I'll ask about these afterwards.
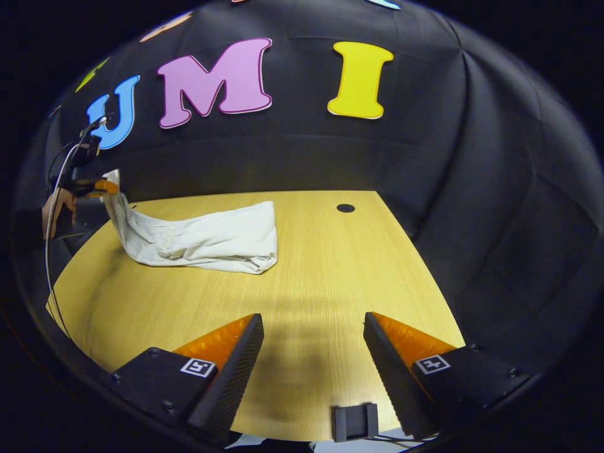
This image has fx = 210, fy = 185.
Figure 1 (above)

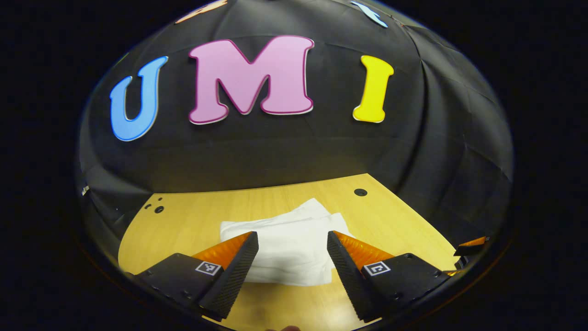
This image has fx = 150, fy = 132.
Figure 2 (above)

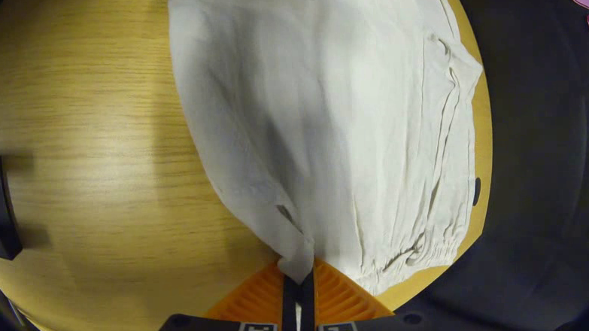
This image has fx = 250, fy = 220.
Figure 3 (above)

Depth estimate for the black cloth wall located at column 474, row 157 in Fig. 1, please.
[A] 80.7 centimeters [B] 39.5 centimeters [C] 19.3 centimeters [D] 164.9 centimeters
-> [B]
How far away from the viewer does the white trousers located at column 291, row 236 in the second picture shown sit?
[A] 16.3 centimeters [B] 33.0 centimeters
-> [B]
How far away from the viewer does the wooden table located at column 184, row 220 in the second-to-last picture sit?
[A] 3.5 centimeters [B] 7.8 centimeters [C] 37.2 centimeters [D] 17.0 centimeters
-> [C]
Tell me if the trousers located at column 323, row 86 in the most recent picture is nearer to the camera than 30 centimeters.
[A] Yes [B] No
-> [A]
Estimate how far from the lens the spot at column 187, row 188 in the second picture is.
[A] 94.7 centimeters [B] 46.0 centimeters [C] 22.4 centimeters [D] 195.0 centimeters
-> [B]
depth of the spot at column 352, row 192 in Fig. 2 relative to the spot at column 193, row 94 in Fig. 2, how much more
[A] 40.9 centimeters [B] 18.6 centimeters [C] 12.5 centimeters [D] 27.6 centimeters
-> [D]
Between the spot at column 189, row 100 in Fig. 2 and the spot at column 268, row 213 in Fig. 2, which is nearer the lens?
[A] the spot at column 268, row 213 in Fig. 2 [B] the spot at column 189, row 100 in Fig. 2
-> [B]
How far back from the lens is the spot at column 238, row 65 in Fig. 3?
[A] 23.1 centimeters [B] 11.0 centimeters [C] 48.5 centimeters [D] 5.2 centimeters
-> [B]
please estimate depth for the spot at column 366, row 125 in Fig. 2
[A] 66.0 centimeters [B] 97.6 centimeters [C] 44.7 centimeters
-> [C]
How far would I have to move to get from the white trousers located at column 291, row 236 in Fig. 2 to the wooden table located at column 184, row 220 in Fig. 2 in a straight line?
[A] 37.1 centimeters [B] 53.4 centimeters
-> [A]
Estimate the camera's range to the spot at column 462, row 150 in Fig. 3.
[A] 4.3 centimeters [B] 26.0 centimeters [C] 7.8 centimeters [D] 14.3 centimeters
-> [B]
